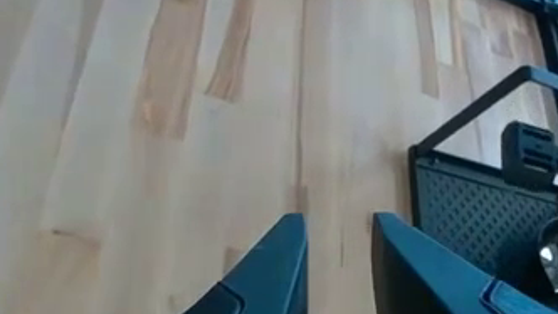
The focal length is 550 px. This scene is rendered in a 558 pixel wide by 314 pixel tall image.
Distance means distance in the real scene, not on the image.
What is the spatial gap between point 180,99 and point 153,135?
4.1 cm

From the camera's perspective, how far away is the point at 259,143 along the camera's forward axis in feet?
1.538

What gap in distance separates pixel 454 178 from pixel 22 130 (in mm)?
386

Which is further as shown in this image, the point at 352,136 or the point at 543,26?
the point at 543,26

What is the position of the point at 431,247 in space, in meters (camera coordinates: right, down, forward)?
(0.025, 0.015, 0.088)

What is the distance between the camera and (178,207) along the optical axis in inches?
16.39

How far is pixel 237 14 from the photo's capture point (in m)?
0.523

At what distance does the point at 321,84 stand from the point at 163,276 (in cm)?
23.9

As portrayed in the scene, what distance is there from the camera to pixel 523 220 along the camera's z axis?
0.553 meters

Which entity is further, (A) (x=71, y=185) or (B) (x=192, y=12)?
(B) (x=192, y=12)

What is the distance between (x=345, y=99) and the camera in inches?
20.90

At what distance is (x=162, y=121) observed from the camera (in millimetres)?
441

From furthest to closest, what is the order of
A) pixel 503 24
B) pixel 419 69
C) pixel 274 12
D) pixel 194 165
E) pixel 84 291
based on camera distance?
pixel 503 24, pixel 419 69, pixel 274 12, pixel 194 165, pixel 84 291

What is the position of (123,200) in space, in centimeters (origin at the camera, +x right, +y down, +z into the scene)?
(-11.2, 3.1, 40.1)

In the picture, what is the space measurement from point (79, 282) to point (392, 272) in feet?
1.047

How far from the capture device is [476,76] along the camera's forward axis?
629 mm

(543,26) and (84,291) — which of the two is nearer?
(84,291)

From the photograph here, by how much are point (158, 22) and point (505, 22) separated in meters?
0.461

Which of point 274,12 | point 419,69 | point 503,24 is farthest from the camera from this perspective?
point 503,24

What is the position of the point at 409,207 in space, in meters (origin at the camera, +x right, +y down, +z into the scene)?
(0.121, 0.046, 0.505)

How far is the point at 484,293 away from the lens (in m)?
0.071

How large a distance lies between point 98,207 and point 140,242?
39 mm

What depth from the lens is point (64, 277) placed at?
36.3 cm
